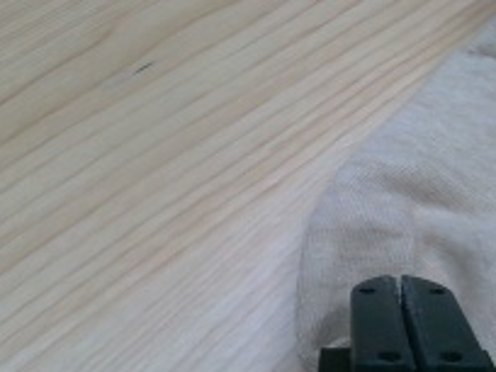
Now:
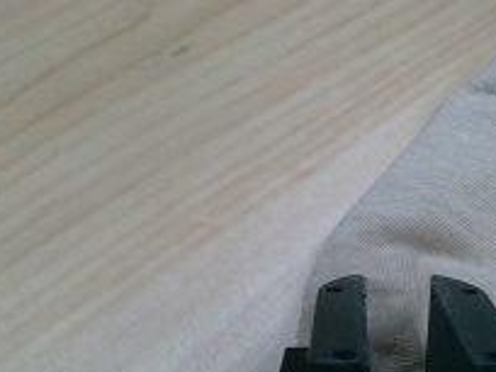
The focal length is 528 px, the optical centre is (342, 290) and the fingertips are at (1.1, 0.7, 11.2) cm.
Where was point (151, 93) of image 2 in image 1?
[115, 112]
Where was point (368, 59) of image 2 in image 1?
[335, 67]
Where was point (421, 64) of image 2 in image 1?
[389, 70]
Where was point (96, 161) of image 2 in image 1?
[58, 185]
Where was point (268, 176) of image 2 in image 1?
[232, 194]
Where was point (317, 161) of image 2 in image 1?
[281, 177]
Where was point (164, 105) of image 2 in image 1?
[127, 124]
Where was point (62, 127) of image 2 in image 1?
[24, 151]
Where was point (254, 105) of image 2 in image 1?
[218, 120]
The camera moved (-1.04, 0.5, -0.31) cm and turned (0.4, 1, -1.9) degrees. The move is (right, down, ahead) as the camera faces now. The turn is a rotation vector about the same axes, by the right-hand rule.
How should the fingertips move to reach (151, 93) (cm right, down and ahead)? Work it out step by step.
Same point in image 1: (115, 112)
Lens distortion: small
Without the rotation = (115, 112) rotated by (-0.4, -1, 1.9) degrees = (111, 107)
Shift in x = 111 - 151 = -40 px
Pixels from centre = 111 - 342 = -231 px
Depth = (focal length * move right - pixels from centre * move ahead) / shift = (528 * (-1.04) - (-231) * (-0.31)) / (-40) = (-549.12 - 71.61) / (-40) = -620.73 / (-40) = 15.5 cm
Right of the camera = (x - centre x) * depth / focal length = (151 - 342) * 15.5 / 528 = -5.6 cm
Down from the camera = (y - centre y) * depth / focal length = (93 - 290) * 15.5 / 528 = -5.8 cm
From the fingertips = (right, down, depth) - fingertips = (-5.6, -5.8, 15.5) - (1.1, 0.7, 11.2) = (-6.7, -6.5, 4.3) cm
Between the fingers? no
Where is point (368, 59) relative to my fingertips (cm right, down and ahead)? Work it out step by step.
Same point in image 1: (335, 67)
Lens distortion: small
Without the rotation = (335, 67) rotated by (-0.4, -1, 1.9) degrees = (333, 71)
Shift in x = 333 - 368 = -35 px
Pixels from centre = 333 - 342 = -9 px
Depth = (focal length * move right - pixels from centre * move ahead) / shift = (528 * (-1.04) - (-9) * (-0.31)) / (-35) = (-549.12 - 2.79) / (-35) = -551.91 / (-35) = 15.8 cm
Right of the camera = (x - centre x) * depth / focal length = (368 - 342) * 15.8 / 528 = 0.8 cm
Down from the camera = (y - centre y) * depth / focal length = (59 - 290) * 15.8 / 528 = -6.9 cm
From the fingertips = (right, down, depth) - fingertips = (0.8, -6.9, 15.8) - (1.1, 0.7, 11.2) = (-0.3, -7.6, 4.6) cm
Between the fingers? no
